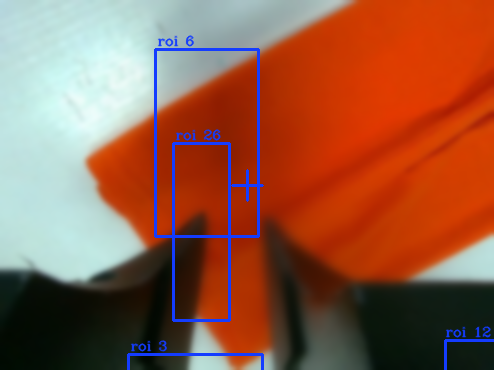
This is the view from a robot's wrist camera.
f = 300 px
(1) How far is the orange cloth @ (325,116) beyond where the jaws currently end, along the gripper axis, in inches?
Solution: Roughly 2.9 inches.
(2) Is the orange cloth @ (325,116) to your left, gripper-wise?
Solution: No
